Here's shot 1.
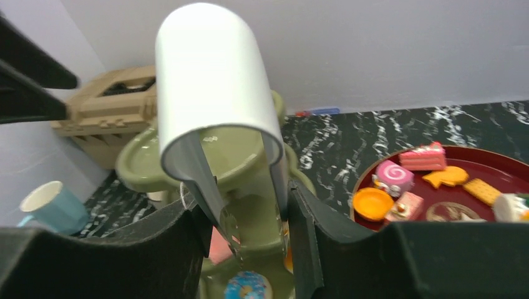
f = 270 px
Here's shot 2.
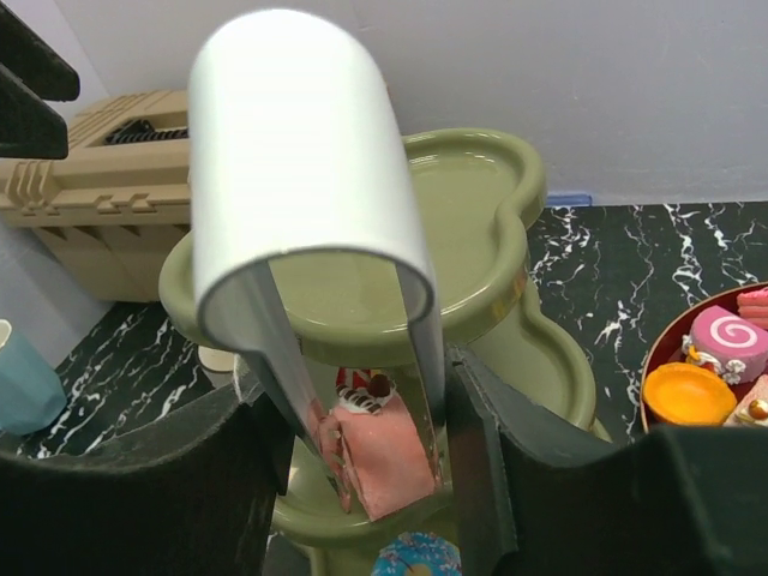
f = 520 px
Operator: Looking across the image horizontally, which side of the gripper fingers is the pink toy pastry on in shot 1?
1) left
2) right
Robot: 2)
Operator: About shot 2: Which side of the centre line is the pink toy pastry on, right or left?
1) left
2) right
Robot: 2)
